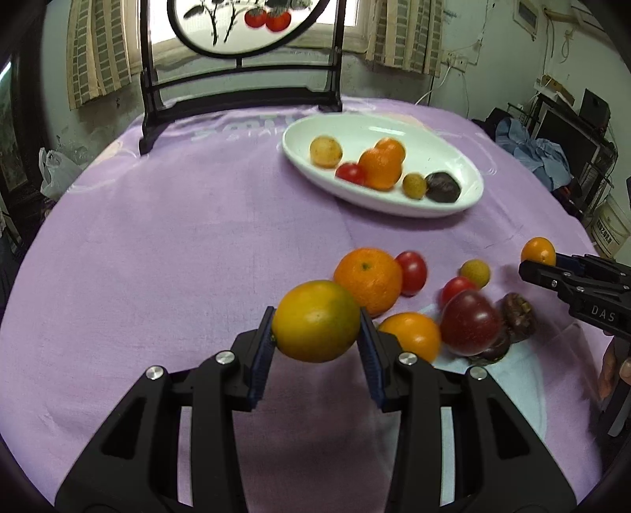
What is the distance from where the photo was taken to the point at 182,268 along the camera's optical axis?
0.166m

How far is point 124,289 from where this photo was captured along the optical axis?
14.4 cm

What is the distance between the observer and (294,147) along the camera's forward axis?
26.3cm

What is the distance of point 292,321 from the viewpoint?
93mm

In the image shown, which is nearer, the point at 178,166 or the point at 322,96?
the point at 178,166

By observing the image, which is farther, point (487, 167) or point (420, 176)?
point (487, 167)

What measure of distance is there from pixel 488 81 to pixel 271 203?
1.469m

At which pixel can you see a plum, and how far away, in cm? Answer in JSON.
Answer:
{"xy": [470, 327], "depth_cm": 10.3}

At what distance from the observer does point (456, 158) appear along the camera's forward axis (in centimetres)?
28.8

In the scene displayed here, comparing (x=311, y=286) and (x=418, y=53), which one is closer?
(x=311, y=286)

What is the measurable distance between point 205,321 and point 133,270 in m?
0.084

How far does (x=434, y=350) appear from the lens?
11.5cm

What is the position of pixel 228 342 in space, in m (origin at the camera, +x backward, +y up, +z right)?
(-0.134, -0.056, -0.053)

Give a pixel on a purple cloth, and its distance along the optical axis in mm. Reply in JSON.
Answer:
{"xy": [178, 236], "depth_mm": 186}

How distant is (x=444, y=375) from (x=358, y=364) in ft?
0.226

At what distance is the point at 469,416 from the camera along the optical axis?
0.159 ft

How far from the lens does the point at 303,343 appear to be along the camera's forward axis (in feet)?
0.297

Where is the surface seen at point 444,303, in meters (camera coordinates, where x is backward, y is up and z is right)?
(-0.150, -0.038, 0.091)

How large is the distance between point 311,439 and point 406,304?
0.109 m
